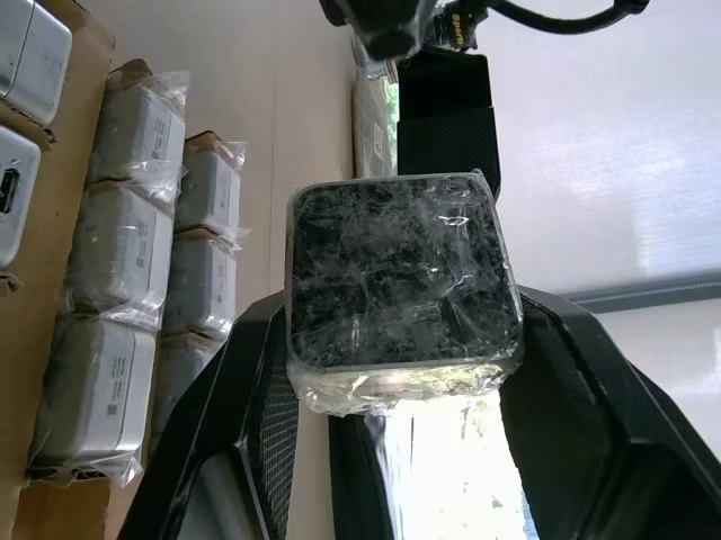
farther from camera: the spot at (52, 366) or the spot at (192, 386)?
The spot at (52, 366).
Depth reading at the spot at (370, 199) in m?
Roughly 0.089 m.
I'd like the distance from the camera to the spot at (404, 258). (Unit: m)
Roughly 0.082 m.
